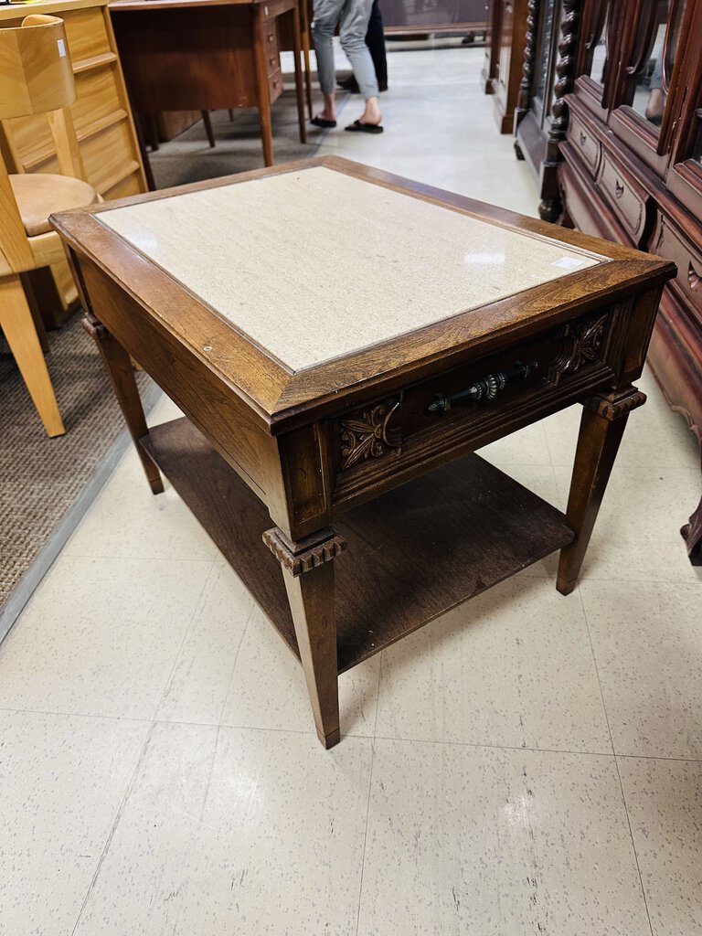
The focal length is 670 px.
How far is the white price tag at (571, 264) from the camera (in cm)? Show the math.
Edges: (556, 260), (582, 266)
Physical size ≈ 3.3 cm
Size in the image = sqrt((582 - 556)^2 + (266 - 260)^2) = 27 px
Depth = focal length * physical size / size in the image = 670 * 3.3 / 27 = 81.9 cm
